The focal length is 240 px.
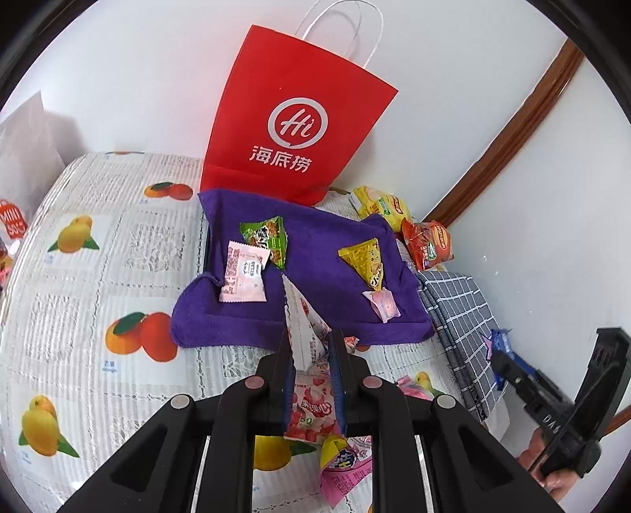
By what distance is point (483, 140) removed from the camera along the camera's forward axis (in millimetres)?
488

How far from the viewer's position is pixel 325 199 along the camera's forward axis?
505 millimetres

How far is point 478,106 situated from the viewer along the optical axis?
0.39 m

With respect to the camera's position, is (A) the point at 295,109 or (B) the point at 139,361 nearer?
(B) the point at 139,361

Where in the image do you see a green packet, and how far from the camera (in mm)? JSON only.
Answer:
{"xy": [266, 238], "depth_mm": 296}

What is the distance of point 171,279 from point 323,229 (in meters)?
0.26

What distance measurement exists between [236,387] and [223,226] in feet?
0.93

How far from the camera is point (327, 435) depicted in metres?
0.21

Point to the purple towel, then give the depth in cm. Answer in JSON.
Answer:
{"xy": [315, 276], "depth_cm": 34.7}

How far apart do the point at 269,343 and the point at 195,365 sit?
0.265ft

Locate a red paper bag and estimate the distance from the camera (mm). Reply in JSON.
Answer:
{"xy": [292, 133], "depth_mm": 303}

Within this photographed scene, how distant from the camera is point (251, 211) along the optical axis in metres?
0.34

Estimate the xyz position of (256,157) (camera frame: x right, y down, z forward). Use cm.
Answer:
(-8.1, -17.5, 32.6)

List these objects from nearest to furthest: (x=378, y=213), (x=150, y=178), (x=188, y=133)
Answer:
(x=150, y=178), (x=188, y=133), (x=378, y=213)

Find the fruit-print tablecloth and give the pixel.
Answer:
[98, 276]

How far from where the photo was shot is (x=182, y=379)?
0.19 meters

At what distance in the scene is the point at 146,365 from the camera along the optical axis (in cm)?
18.2

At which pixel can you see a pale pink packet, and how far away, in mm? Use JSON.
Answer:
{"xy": [245, 272], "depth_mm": 275}

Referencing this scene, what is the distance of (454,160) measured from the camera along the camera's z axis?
0.55 m

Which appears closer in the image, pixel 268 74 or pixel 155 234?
pixel 268 74

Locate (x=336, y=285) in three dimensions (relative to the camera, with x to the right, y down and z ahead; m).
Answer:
(0.036, 0.016, 0.355)

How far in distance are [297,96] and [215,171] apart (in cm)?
16.8

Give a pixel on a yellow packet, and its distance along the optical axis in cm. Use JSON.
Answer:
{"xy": [364, 262], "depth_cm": 36.8}
